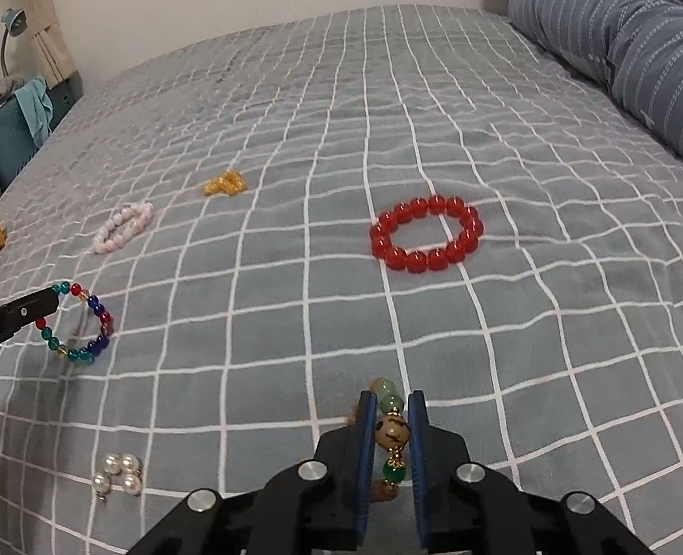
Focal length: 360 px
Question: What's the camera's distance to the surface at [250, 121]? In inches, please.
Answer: about 18.5 in

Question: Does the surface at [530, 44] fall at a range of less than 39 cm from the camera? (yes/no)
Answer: no

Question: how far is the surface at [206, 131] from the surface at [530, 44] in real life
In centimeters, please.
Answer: about 77.9 cm

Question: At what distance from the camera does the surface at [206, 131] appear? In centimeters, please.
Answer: about 47.9 cm

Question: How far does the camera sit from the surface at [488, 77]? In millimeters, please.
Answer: about 520 mm

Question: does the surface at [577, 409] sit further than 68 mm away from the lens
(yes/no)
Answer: yes

